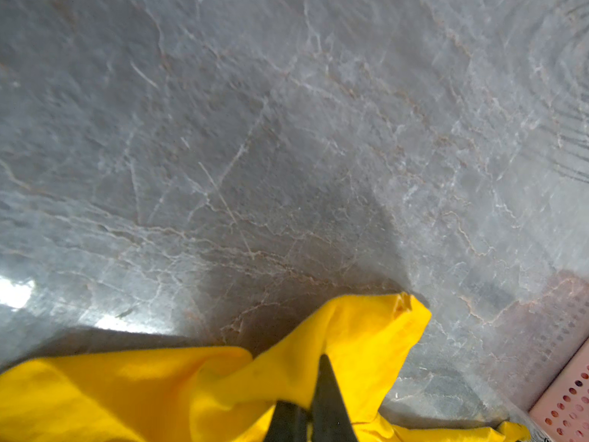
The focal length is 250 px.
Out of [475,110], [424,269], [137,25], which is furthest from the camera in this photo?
[424,269]

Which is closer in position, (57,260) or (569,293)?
(57,260)

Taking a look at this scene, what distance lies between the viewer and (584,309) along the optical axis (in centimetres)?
34.0

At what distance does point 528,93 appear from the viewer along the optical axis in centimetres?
14.0

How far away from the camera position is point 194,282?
107 millimetres

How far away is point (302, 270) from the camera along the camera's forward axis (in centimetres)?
12.5

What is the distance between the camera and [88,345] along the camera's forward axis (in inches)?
3.94

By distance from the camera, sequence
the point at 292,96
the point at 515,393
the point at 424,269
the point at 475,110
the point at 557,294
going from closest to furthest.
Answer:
the point at 292,96 → the point at 475,110 → the point at 424,269 → the point at 557,294 → the point at 515,393

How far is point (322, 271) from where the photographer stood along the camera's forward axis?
0.428ft

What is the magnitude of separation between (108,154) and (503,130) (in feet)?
0.635

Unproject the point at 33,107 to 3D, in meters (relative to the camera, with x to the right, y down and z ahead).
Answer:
(-0.070, -0.028, 0.072)

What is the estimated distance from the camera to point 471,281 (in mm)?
191

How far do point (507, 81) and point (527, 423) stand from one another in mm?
555

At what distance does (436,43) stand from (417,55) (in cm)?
1.1

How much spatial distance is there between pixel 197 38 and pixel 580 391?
0.643 metres

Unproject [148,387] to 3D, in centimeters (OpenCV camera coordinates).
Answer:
(-6.1, 6.5, 11.0)

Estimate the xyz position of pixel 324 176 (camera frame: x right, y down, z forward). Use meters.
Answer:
(0.013, -0.018, 0.111)

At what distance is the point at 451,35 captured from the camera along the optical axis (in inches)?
4.31

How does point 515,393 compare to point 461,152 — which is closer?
point 461,152

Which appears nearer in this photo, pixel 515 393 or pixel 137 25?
pixel 137 25

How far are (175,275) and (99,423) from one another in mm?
64

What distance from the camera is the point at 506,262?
0.202 meters

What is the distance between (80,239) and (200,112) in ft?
0.181
